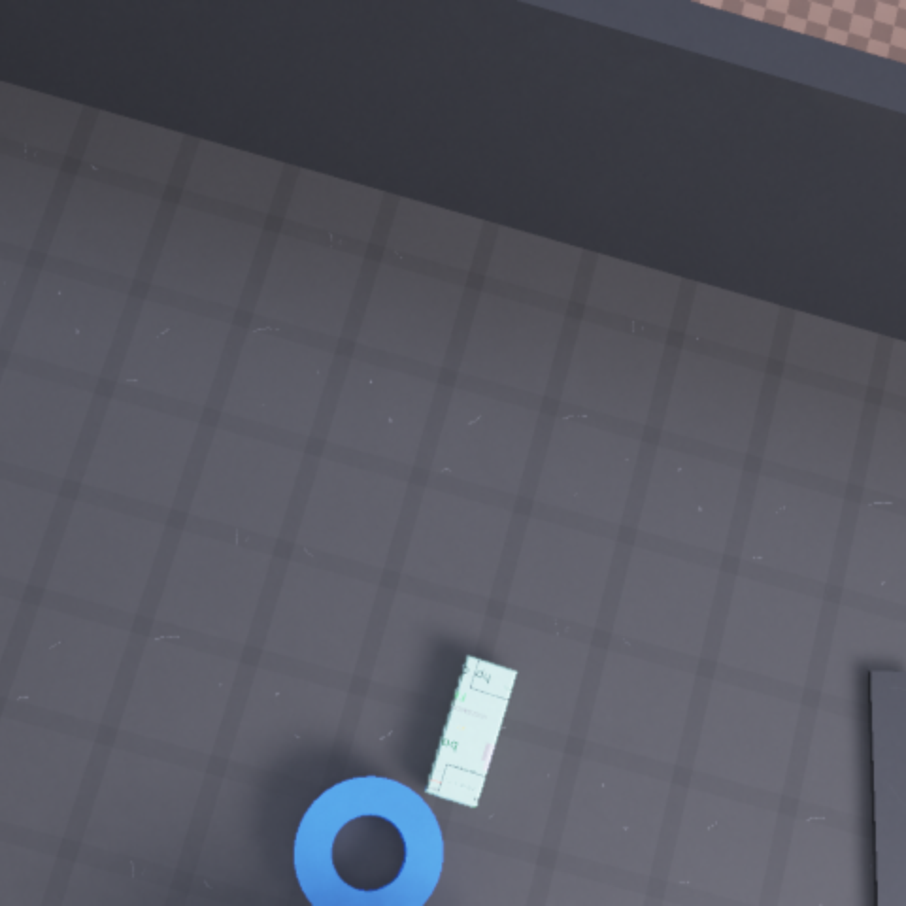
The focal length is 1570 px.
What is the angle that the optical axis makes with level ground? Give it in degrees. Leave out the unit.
75
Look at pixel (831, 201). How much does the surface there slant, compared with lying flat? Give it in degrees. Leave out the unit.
90
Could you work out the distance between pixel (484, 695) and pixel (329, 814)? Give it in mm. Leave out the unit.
84
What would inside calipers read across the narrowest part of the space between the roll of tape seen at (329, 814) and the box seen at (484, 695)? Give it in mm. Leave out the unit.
4
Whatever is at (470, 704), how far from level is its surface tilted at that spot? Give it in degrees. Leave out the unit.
0
